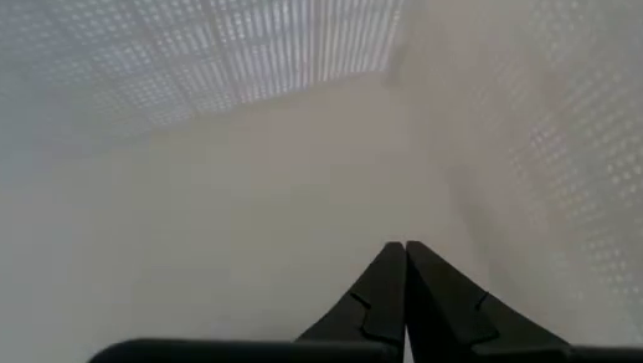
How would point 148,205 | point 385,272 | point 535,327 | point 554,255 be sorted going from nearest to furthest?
1. point 535,327
2. point 385,272
3. point 554,255
4. point 148,205

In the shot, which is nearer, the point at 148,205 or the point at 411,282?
the point at 411,282

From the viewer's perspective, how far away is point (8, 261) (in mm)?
201

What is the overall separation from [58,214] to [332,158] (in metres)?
0.141

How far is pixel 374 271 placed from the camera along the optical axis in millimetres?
84

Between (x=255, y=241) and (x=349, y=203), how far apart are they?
0.053 metres

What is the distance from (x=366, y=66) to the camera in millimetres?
237

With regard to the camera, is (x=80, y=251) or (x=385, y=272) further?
(x=80, y=251)

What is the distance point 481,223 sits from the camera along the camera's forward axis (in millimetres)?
210

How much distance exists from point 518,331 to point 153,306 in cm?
17.8

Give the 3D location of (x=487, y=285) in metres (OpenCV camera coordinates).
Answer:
(0.086, 0.054, 0.201)

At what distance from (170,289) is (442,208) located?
0.145 meters

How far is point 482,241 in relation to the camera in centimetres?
20.9

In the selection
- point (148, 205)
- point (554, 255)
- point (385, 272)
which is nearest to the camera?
point (385, 272)

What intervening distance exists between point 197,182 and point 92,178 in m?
0.054

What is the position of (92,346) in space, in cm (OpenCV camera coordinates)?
(-10.4, 7.5, 18.8)

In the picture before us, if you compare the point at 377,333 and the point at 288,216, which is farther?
the point at 288,216

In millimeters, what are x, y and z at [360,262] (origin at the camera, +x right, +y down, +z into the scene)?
(20, 42, 205)

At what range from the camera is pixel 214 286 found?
0.653ft

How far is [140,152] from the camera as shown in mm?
223

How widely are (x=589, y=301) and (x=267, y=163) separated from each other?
16.6 cm

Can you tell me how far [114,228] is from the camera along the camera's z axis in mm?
207

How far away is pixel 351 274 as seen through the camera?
20.3cm
